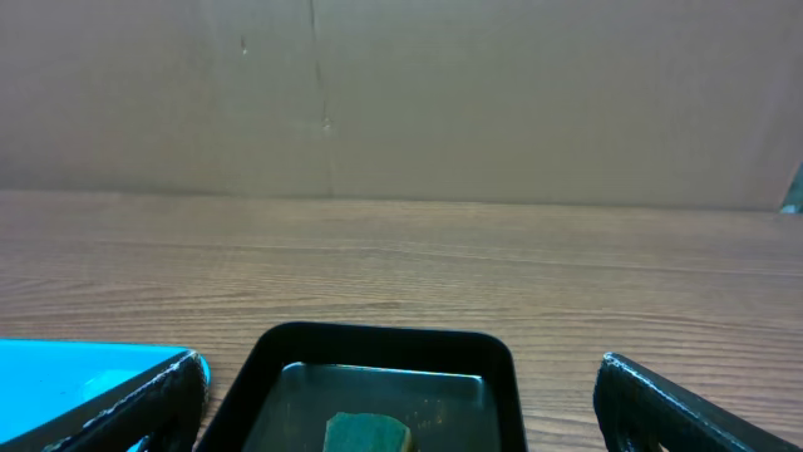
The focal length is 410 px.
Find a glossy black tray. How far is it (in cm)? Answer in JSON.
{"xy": [428, 377], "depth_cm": 31.9}
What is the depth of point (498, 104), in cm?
55.2
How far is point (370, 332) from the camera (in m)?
0.313
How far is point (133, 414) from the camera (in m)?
0.070
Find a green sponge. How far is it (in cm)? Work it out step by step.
Pixel: (366, 432)
Edges: (326, 432), (409, 432)
Span in pixels = 409 − 326 = 83 px
Physical span ≈ 5.1 cm
Depth = focal length × physical span ÷ span in pixels = 410 × 5.1 ÷ 83 = 25.2 cm
